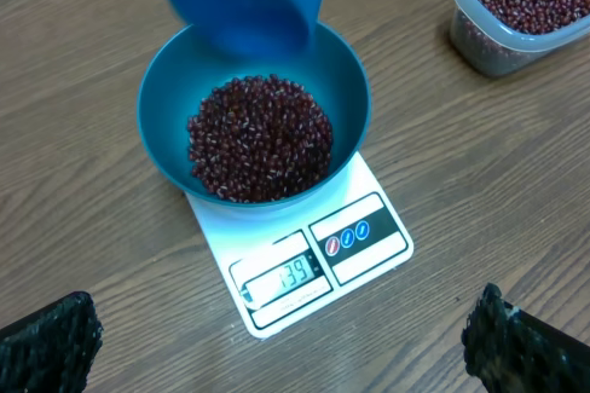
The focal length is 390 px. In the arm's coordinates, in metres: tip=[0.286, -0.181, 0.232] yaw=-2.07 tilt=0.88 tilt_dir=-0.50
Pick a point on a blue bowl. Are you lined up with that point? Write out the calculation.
Blue bowl: pixel (162, 73)
Going straight down, the gripper lands at: (287, 342)
Gap right in the image: about -0.100 m
Gap up in the image: about 0.189 m
Image right, in the arm's axes = (cos(yaw), sin(yaw)) = (cos(-2.07), sin(-2.07)) = (-0.479, -0.878)
Image up, in the arm's axes = (-sin(yaw), cos(yaw)) = (0.878, -0.479)
Move = gap right * image right + gap up * image up = -0.100 * (-0.479, -0.878) + 0.189 * (0.878, -0.479) = (0.214, -0.003) m
New position = tip + move = (0.286, -0.181) + (0.214, -0.003) = (0.500, -0.184) m
Distance to move = sqrt(0.214^2 + (-0.003)^2) = 0.214 m
Lined up (within 0.02 m)? 0.214 >= 0.02, so no
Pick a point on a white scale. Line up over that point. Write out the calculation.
White scale: pixel (368, 248)
Going straight down, the gripper lands at: (287, 342)
Gap right in the image: about 0.067 m
Gap up in the image: about 0.073 m
Image right, in the arm's axes = (cos(yaw), sin(yaw)) = (cos(-2.07), sin(-2.07)) = (-0.479, -0.878)
Image up, in the arm's axes = (-sin(yaw), cos(yaw)) = (0.878, -0.479)
Move = gap right * image right + gap up * image up = 0.067 * (-0.479, -0.878) + 0.073 * (0.878, -0.479) = (0.032, -0.094) m
New position = tip + move = (0.286, -0.181) + (0.032, -0.094) = (0.318, -0.275) m
Distance to move = sqrt(0.032^2 + (-0.094)^2) = 0.099 m
Lined up before moving (within 0.02 m)? 0.099 >= 0.02, so no
